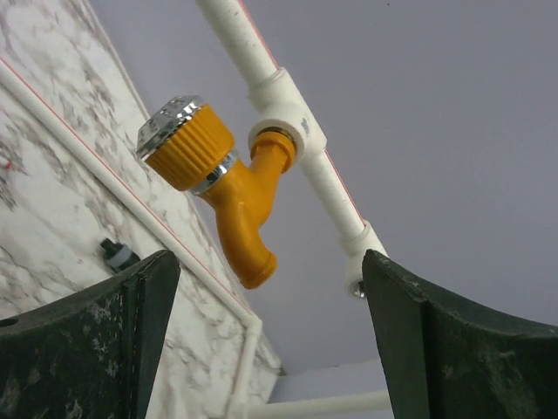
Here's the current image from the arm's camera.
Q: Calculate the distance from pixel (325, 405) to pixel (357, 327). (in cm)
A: 22 cm
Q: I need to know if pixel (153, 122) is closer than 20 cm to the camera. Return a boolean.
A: True
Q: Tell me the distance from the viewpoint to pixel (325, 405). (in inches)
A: 21 in
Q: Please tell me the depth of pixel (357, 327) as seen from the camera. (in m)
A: 0.72 m
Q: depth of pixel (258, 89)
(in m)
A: 0.23 m
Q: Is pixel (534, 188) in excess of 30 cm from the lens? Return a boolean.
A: True
